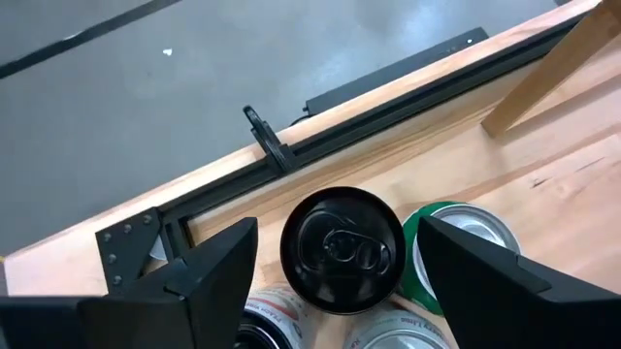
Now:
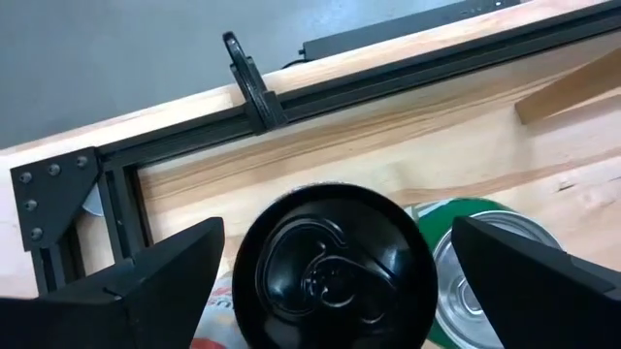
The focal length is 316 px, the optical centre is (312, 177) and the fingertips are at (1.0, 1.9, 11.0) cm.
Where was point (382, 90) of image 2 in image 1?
[372, 129]
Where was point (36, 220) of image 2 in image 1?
[116, 270]
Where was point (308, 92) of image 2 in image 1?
[313, 140]
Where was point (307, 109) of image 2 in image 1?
[314, 152]
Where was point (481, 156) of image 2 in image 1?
[462, 168]
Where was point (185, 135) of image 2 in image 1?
[222, 187]
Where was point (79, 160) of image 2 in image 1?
[145, 218]
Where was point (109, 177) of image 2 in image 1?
[168, 229]
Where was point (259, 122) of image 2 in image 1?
[278, 169]
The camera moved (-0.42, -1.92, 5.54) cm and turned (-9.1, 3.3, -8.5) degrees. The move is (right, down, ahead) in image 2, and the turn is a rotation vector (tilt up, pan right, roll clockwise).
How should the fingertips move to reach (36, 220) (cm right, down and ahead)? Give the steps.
In image 1: (116, 270)
Lens distortion: small
With the camera's turn undone = (116, 270) rotated by (9.1, -3.3, 8.5) degrees = (87, 189)
Parallax in x = 87 - 36 = 51 px
Pixels from centre = 87 - 312 = -225 px
Depth = (focal length · move right - pixels from centre · move ahead) / parallax = (316 · (-0.42) - (-225) · 5.54) / 51 = (-132.72 - (-1246.5)) / 51 = 1113.78 / 51 = 21.8 cm
Right of the camera ≈ -19.3 cm
Down from the camera ≈ 3.1 cm
Offset = (right, down, depth) - fingertips = (-19.3, 3.1, 21.8) - (1.0, 1.9, 11.0) = (-20.3, 1.2, 10.8) cm
Would the fingertips close on that exact spot? no
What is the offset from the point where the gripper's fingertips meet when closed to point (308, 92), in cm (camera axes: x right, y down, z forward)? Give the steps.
In image 1: (313, 140)
Lens distortion: small
With the camera's turn undone = (313, 140) rotated by (9.1, -3.3, 8.5) degrees = (304, 87)
Parallax in y = 87 - 92 = -5 px, too small to triangulate
Depth by eye ≈ 22.4 cm
Right of the camera = (x - centre x) · depth / focal length = (308 - 312) · 22.4 / 316 = -0.3 cm
Down from the camera = (y - centre y) · depth / focal length = (92 - 177) · 22.4 / 316 = -6.0 cm
Offset = (right, down, depth) - fingertips = (-0.3, -6.0, 22.4) - (1.0, 1.9, 11.0) = (-1.3, -7.9, 11.4) cm
Would the fingertips close on that exact spot? no
